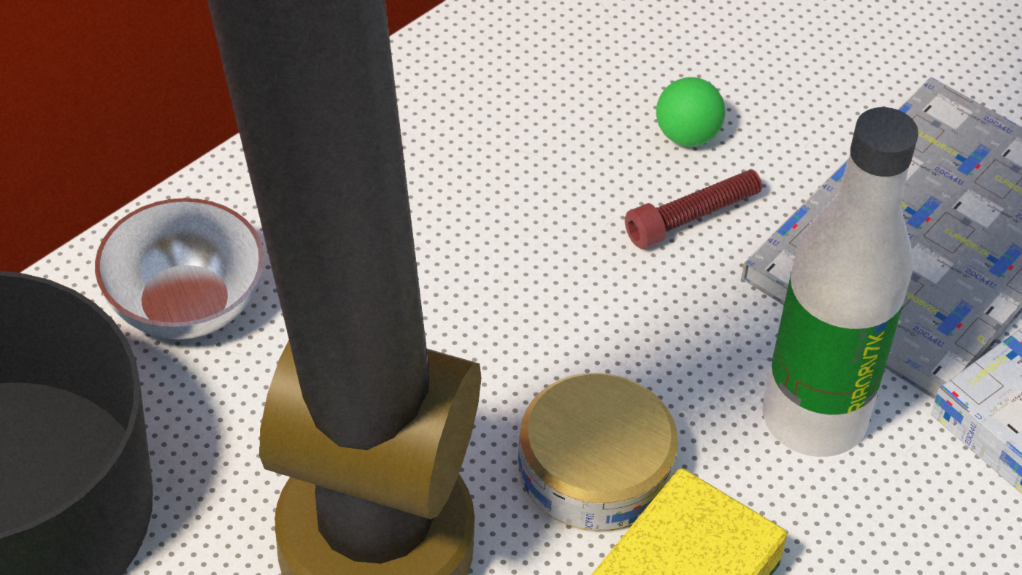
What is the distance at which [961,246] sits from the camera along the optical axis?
1243mm

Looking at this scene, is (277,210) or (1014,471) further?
(1014,471)

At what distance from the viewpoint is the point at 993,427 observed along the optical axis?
1.146m

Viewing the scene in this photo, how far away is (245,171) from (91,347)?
20.1 centimetres

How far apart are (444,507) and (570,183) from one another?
0.273 meters

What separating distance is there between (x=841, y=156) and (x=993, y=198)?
0.323 feet

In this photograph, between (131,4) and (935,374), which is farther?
(131,4)

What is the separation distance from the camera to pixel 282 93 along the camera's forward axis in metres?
0.732

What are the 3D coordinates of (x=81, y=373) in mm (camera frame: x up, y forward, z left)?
(-47, 1148, 235)

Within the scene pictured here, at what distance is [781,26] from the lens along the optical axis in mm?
1380

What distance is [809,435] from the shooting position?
3.771 feet

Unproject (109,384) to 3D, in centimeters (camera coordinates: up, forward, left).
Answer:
(-5.3, 113.4, 21.7)

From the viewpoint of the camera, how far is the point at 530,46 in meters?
1.360

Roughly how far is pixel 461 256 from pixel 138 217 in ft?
0.624

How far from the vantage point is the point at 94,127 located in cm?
158.1

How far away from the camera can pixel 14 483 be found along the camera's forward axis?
1128 mm

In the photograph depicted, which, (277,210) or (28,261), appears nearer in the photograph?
(277,210)
